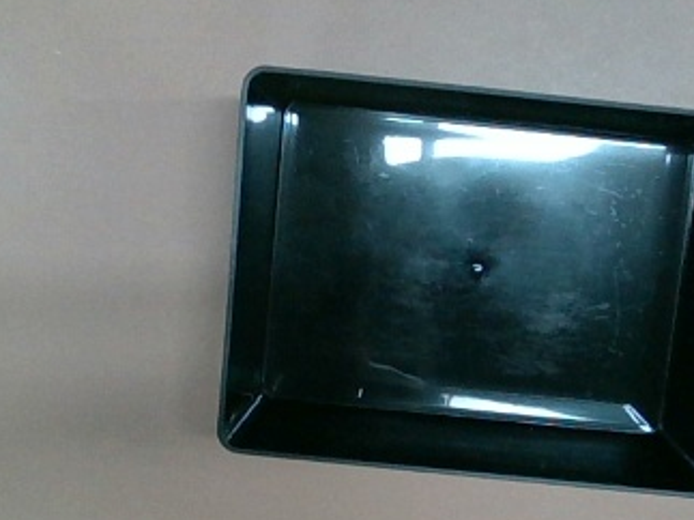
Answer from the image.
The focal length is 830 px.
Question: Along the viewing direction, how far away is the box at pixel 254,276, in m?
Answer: about 0.588 metres

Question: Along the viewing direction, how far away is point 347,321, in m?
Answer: about 0.620 metres

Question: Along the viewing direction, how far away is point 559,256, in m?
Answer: about 0.603 metres

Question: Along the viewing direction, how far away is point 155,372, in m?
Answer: about 0.638 metres

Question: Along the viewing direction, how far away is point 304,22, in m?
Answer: about 0.603 metres

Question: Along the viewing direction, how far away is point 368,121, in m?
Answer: about 0.605 metres

